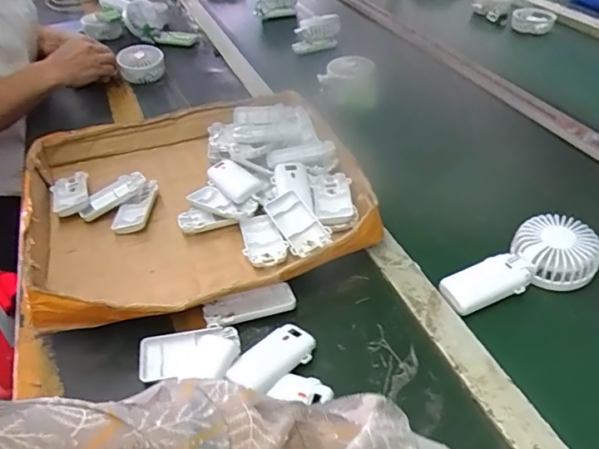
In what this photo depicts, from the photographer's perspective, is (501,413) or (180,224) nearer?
(501,413)

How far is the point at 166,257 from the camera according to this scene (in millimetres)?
581

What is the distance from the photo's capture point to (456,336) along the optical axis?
485 millimetres

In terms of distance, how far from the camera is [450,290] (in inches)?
20.27

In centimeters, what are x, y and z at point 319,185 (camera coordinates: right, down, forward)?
(2.6, -5.1, 62.3)

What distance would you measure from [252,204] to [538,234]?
1.099 ft

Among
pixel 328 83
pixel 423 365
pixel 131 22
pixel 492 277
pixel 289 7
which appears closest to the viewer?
pixel 423 365

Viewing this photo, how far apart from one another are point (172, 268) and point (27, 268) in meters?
0.15

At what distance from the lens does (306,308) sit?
0.52m

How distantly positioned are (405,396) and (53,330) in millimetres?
350

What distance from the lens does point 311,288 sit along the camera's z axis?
0.54 metres

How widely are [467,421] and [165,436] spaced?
0.974 feet

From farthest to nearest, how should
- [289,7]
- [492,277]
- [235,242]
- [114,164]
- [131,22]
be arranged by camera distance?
1. [289,7]
2. [131,22]
3. [114,164]
4. [235,242]
5. [492,277]

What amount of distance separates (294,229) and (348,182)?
0.341 ft

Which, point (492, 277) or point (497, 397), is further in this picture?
point (492, 277)

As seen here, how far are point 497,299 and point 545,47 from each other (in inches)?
32.46

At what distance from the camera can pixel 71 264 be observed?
0.57 meters

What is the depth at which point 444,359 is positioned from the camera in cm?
46.7

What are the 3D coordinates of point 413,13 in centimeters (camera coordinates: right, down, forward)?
(33.4, -61.6, 139.2)

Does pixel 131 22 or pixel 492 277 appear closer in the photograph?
pixel 492 277

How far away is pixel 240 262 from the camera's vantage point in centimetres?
55.0

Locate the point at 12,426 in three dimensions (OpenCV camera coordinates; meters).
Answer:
(-0.117, 0.083, 0.194)

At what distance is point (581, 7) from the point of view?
44.18 inches
